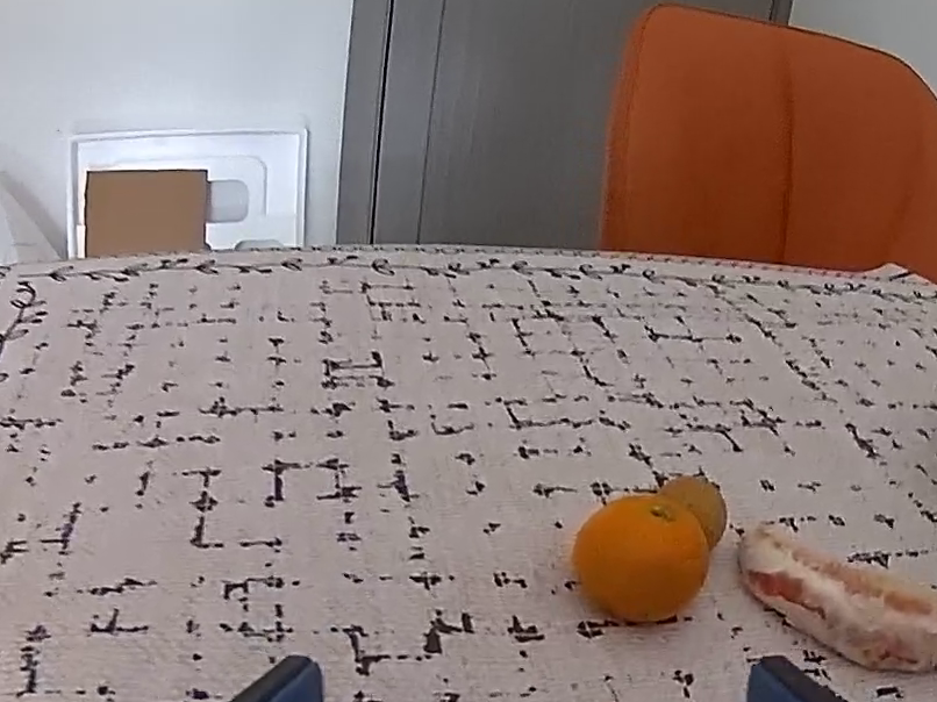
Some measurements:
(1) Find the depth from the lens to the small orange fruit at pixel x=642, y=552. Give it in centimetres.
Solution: 23.9 cm
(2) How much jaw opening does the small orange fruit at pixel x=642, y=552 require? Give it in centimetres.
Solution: 3.8 cm
